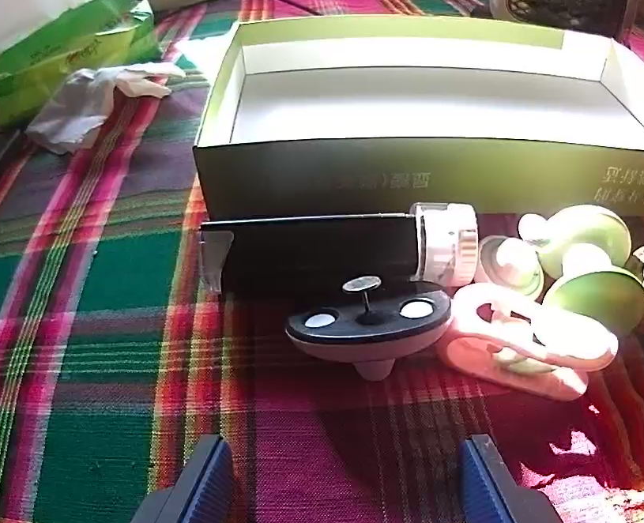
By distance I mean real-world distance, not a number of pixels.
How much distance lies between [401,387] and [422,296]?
2.7 centimetres

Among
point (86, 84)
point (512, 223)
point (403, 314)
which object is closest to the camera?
point (403, 314)

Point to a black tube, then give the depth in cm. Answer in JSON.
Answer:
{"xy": [314, 250], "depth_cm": 14.4}

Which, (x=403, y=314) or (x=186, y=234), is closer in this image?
(x=403, y=314)

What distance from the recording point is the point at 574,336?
11.7 cm

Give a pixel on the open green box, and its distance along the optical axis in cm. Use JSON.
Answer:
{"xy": [448, 173], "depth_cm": 16.7}

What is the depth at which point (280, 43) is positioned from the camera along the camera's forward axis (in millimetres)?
269

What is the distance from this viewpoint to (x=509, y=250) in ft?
0.477

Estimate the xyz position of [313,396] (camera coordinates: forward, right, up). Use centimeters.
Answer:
(13.3, -0.3, -3.8)

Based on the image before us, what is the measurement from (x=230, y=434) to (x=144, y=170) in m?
0.143

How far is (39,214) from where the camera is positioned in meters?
0.204

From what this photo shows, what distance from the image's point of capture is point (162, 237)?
7.24 inches

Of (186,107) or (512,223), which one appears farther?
(186,107)

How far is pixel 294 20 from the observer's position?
0.851 feet

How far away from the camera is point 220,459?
4.23 inches

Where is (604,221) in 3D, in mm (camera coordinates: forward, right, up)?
(137, 90, 15)

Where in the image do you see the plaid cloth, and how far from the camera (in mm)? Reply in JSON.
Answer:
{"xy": [46, 290], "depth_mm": 170}

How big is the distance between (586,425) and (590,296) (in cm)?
3.8

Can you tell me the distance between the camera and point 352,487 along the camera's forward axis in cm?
11.4

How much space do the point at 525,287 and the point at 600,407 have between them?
4.4cm
